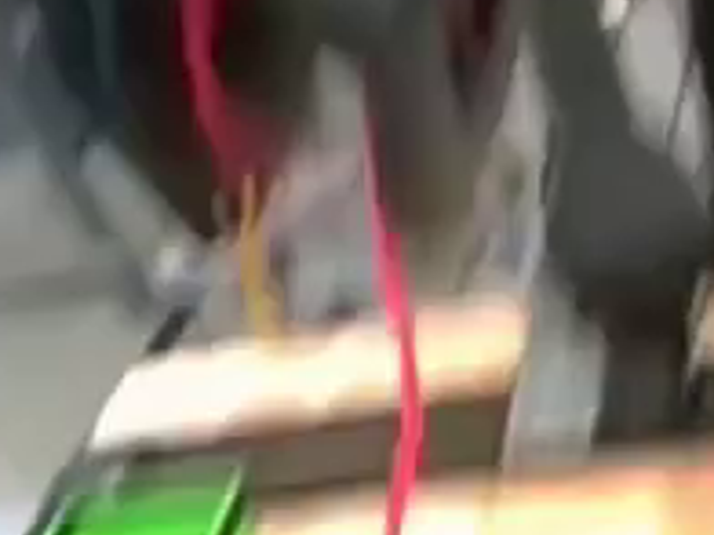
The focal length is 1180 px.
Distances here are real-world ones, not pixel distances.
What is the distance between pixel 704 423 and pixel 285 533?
243 millimetres

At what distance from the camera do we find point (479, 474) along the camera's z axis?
2.108 ft

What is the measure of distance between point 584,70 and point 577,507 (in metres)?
0.223

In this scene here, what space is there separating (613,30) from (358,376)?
0.975 ft

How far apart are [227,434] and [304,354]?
3.84 inches

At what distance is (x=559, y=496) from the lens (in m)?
0.616

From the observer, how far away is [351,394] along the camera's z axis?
763 mm

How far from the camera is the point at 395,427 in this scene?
70.1cm

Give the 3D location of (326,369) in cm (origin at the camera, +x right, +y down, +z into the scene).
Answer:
(-1.9, 7.0, 80.4)

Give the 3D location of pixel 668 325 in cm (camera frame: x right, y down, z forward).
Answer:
(15.7, 2.9, 58.2)

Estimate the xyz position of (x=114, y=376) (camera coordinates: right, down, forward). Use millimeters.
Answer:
(-494, 234, 2552)

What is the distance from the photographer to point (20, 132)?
9.579 ft

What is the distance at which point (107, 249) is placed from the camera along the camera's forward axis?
9.579ft

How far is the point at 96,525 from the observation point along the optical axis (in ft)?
2.201

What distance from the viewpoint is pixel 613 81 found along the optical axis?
1.776 feet

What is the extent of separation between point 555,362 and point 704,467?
119 millimetres

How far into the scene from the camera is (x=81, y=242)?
3284mm
